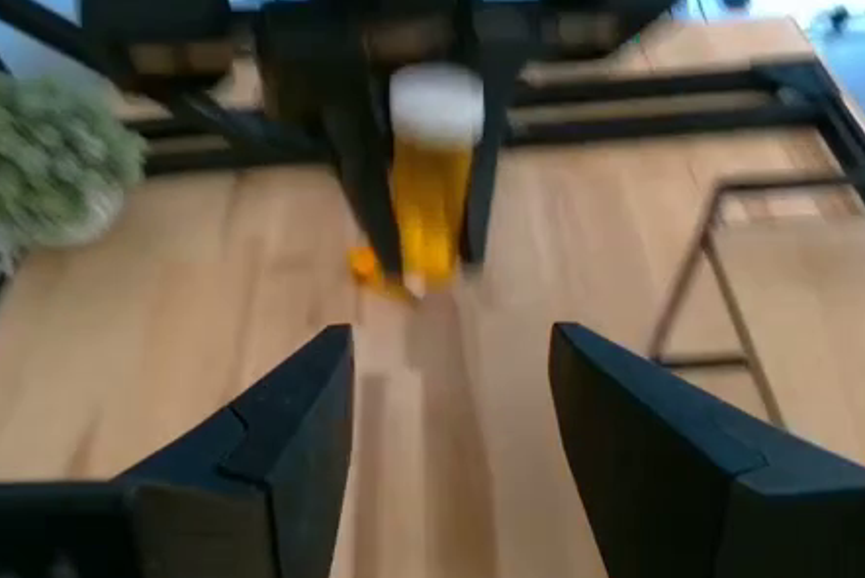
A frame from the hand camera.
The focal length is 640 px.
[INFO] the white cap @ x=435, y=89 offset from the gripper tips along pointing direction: 8.4cm
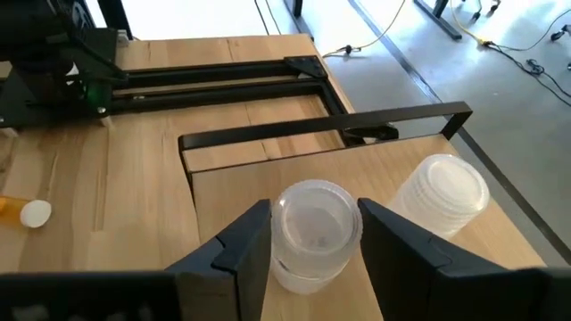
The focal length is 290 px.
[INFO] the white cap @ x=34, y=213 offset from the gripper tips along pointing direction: 15.0cm
